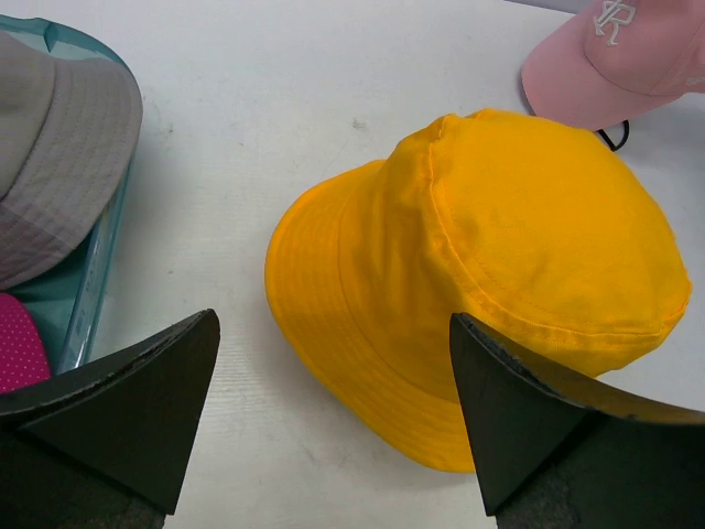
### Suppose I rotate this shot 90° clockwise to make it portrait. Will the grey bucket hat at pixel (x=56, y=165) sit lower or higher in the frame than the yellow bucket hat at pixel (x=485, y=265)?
higher

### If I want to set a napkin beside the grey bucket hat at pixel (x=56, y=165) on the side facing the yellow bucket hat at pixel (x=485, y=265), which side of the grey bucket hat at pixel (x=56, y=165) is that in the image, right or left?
right

